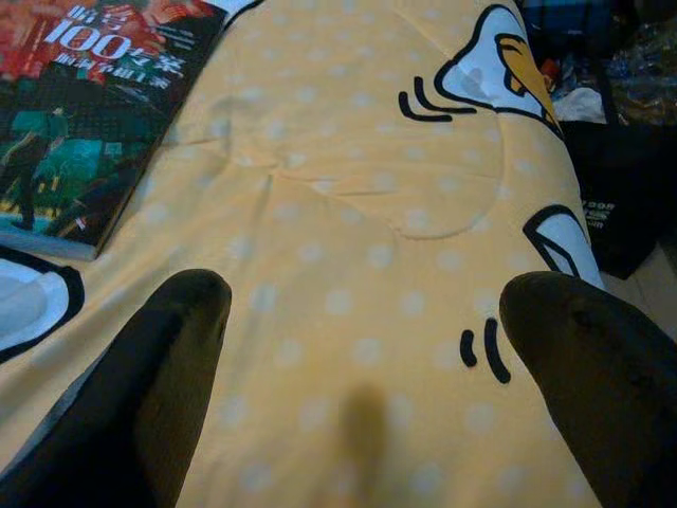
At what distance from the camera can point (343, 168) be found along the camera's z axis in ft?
0.71

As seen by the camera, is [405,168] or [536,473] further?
[405,168]

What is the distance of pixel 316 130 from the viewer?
0.23 meters

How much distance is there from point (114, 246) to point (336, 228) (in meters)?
0.10

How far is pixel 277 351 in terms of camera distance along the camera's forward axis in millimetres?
168

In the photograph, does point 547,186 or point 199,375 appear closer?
point 199,375

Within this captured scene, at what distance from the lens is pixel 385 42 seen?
0.29 m

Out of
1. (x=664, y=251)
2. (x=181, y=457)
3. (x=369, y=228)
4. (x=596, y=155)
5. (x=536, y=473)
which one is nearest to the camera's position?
(x=181, y=457)

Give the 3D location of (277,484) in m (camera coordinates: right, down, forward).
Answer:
(-0.022, 0.085, 0.153)

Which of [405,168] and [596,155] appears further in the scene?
[596,155]

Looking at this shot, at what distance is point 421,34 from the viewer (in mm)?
299

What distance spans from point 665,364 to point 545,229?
16.2 centimetres

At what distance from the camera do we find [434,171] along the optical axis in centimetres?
21.9

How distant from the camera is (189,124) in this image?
0.23 meters

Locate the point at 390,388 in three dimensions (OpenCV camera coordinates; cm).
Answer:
(2.0, 5.3, 16.3)

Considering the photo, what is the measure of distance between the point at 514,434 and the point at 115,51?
0.29 m

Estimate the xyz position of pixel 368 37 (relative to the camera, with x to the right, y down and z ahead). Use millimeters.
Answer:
(21, -144, 290)

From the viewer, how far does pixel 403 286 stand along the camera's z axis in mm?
183

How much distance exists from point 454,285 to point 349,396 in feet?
0.21

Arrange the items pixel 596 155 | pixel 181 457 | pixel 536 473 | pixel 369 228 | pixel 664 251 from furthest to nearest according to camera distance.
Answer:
pixel 664 251, pixel 596 155, pixel 369 228, pixel 536 473, pixel 181 457

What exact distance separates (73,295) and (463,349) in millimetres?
162

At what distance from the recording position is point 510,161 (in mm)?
232

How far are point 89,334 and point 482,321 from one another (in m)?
0.16
